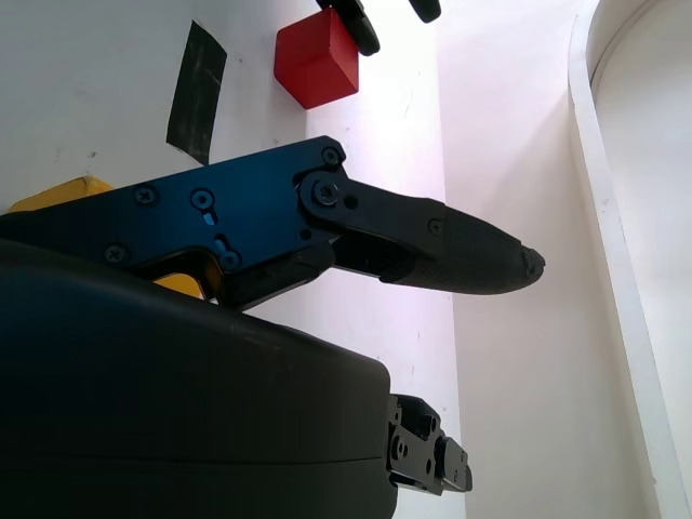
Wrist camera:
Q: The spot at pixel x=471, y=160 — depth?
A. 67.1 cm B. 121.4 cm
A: A. 67.1 cm
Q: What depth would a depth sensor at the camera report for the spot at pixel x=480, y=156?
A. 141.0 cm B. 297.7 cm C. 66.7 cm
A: C. 66.7 cm
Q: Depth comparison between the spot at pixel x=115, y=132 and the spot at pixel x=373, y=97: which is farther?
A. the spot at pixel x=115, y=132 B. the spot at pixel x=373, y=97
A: B. the spot at pixel x=373, y=97
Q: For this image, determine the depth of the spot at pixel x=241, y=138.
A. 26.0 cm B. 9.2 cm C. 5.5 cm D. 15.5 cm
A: A. 26.0 cm
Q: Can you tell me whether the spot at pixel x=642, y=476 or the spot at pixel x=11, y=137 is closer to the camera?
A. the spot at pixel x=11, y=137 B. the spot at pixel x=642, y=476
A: A. the spot at pixel x=11, y=137
